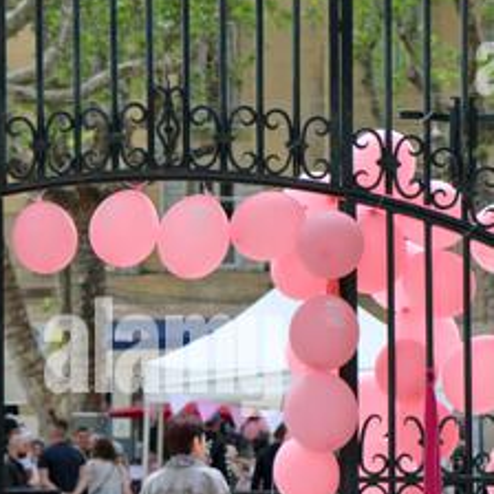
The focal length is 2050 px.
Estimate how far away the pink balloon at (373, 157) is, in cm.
918.8
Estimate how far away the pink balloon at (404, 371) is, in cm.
913.3
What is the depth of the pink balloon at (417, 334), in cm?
935.2
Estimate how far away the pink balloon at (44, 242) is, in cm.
927.3
